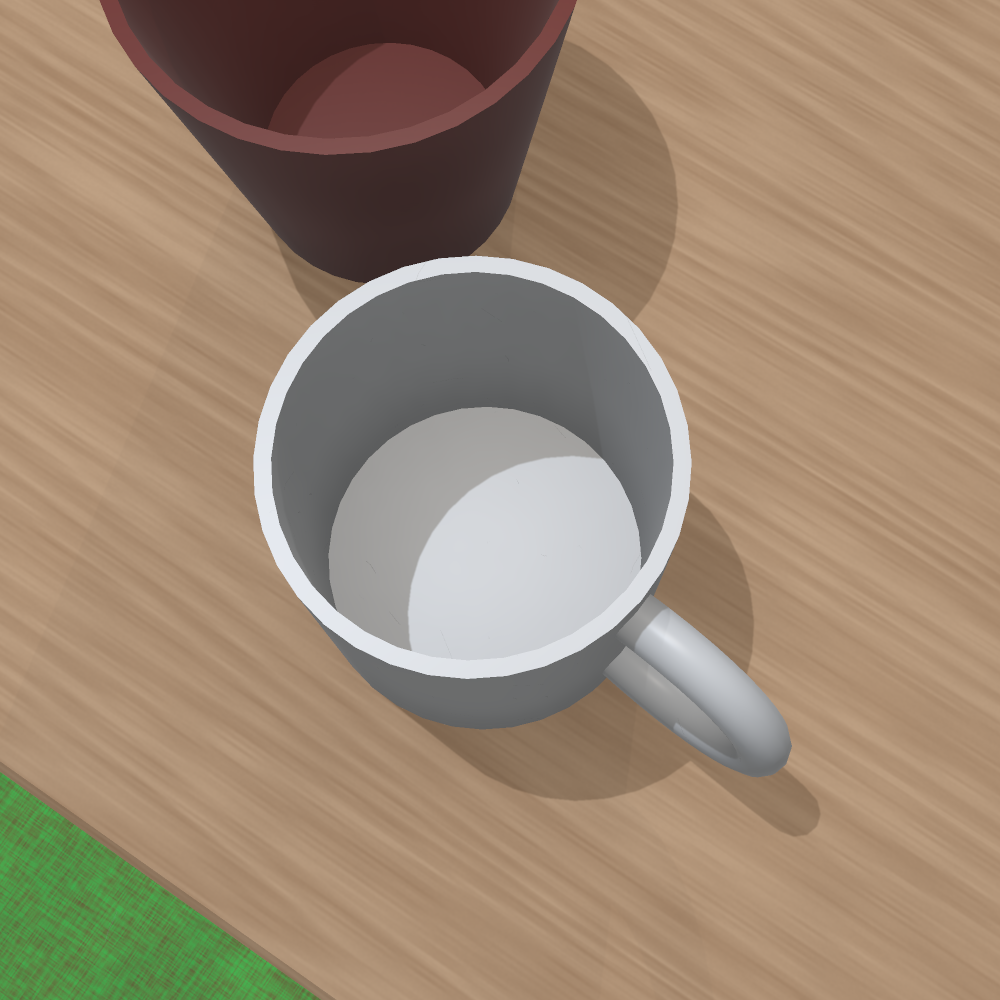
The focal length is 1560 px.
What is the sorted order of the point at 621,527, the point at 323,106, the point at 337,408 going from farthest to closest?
1. the point at 323,106
2. the point at 621,527
3. the point at 337,408

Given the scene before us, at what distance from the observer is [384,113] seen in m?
0.362

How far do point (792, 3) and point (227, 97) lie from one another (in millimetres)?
137

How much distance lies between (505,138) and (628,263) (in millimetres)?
71

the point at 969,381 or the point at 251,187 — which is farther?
the point at 969,381

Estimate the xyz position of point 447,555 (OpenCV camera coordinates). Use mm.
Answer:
(-11, 12, 336)

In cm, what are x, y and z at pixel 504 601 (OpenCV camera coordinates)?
(0.1, 2.2, 33.3)

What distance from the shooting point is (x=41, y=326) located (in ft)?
1.164

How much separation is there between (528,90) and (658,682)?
0.116 m

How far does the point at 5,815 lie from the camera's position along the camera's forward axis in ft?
3.940

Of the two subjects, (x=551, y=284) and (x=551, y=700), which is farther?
(x=551, y=700)

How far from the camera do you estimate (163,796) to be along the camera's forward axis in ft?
1.079

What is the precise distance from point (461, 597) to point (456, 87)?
12.0cm

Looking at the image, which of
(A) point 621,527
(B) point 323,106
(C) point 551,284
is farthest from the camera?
(B) point 323,106

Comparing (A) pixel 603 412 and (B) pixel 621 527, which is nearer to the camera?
(A) pixel 603 412

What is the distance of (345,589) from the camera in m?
0.335

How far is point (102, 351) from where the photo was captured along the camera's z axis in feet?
1.159

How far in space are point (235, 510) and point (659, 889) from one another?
0.400 ft

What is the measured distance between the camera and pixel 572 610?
1.092ft

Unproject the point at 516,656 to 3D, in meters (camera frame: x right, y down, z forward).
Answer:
(0.003, 0.025, 0.253)

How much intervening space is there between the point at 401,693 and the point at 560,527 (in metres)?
0.060

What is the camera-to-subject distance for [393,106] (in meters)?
0.362

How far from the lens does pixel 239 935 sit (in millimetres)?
322
